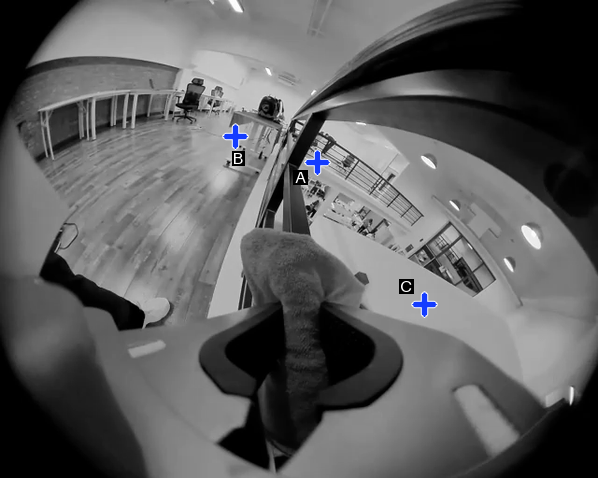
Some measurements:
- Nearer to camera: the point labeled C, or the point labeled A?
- the point labeled C
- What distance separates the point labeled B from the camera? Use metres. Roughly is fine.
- 3.0 metres
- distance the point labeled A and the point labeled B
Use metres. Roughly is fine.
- 2.7 metres
